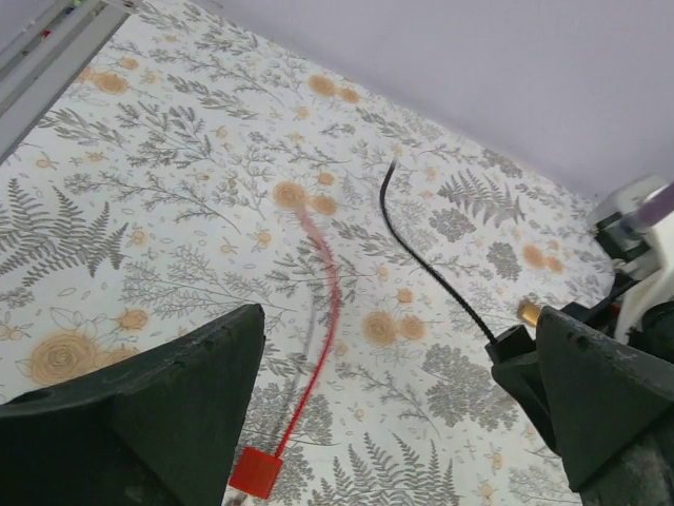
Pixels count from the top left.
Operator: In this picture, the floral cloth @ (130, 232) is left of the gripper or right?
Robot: left
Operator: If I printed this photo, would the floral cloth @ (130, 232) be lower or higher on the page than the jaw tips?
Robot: higher
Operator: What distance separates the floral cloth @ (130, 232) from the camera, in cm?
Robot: 41.9
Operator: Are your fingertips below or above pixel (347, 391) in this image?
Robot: above
